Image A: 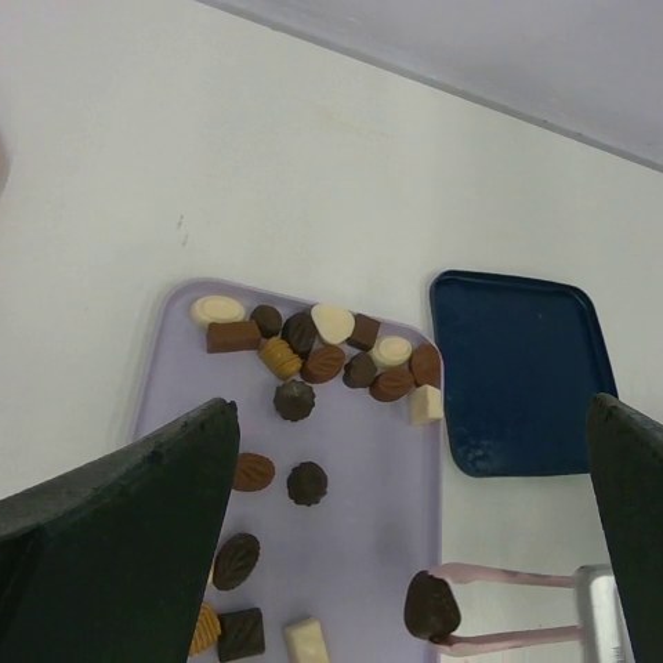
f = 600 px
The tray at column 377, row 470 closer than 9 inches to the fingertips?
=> no
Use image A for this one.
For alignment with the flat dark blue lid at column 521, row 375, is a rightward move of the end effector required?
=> yes
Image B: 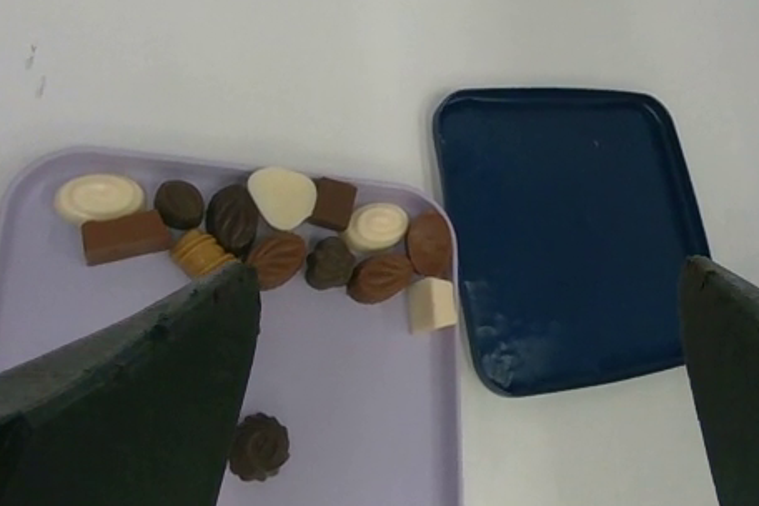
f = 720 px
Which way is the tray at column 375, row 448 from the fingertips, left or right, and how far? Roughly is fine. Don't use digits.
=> two inches left
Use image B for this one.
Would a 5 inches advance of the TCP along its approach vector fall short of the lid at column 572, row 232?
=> yes
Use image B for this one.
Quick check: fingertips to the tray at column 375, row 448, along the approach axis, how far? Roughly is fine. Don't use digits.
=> two inches
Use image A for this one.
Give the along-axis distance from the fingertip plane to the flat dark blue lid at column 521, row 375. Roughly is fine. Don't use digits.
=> nine inches
